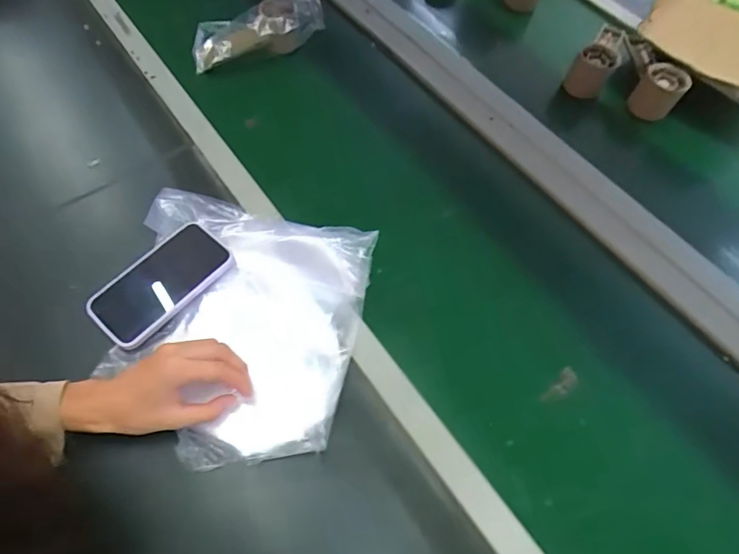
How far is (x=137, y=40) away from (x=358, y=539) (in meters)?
0.676

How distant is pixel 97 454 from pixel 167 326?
0.134m

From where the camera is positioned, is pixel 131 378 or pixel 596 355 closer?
pixel 131 378

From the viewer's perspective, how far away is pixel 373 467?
0.457m

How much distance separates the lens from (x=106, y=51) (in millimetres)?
660

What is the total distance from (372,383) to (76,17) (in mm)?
668

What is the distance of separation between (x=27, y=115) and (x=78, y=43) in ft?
0.438

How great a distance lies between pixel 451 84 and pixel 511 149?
0.957ft

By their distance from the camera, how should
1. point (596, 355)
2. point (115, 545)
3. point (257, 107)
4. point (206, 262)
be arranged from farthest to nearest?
1. point (257, 107)
2. point (596, 355)
3. point (206, 262)
4. point (115, 545)

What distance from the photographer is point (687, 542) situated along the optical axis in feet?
1.458

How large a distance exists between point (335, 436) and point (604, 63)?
63.8 cm

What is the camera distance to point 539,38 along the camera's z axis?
94.3cm

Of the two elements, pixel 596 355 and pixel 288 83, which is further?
pixel 288 83

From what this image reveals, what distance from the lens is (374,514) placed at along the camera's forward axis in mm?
453

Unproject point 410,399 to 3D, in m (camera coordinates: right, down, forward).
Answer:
(0.037, 0.116, 0.475)

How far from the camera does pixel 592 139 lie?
0.830m

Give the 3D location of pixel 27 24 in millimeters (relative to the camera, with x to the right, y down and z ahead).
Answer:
(-526, -389, 712)

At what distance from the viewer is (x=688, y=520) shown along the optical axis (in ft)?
1.473

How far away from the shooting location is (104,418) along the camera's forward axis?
403 mm

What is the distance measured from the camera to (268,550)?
439 millimetres

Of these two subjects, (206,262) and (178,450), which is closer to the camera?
(178,450)

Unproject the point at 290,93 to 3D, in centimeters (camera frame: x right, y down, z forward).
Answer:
(-11.6, -26.6, 70.9)

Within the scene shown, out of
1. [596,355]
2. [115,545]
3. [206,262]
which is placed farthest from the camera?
[596,355]
